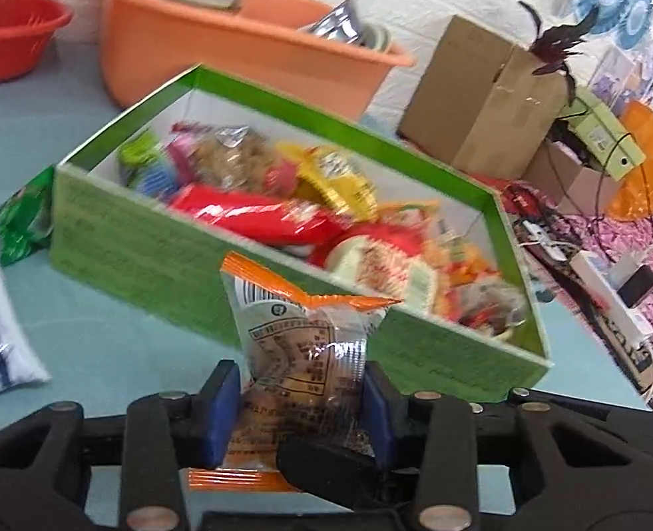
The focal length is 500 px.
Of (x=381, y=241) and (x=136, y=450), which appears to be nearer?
(x=136, y=450)

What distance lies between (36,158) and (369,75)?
0.313 meters

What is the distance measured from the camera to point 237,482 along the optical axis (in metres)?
0.142

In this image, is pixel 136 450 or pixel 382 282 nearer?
pixel 136 450

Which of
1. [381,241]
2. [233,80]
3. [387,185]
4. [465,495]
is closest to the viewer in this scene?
[465,495]

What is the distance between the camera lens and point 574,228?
898 millimetres

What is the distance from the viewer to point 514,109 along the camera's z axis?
0.794 metres

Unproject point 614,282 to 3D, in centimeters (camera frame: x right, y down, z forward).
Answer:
(47.2, 3.0, 71.3)

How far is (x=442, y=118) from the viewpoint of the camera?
0.829 metres

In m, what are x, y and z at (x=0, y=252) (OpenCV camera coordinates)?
(-0.186, -0.007, 0.239)

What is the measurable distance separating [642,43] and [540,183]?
721mm

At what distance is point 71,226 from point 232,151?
0.354 ft

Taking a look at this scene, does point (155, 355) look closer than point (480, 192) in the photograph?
Yes

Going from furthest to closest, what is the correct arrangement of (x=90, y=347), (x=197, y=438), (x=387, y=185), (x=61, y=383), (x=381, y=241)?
(x=387, y=185), (x=381, y=241), (x=90, y=347), (x=61, y=383), (x=197, y=438)

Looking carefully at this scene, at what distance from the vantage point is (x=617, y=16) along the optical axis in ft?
3.292

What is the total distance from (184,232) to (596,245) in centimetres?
91.5

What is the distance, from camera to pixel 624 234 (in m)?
1.092

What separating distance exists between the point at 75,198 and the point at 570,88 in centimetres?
82.1

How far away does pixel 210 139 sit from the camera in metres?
0.287

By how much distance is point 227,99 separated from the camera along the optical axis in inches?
15.21

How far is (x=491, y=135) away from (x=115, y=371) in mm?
766

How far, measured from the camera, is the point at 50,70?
1.395ft

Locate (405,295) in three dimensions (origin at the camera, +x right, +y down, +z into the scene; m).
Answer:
(0.040, 0.015, 0.252)
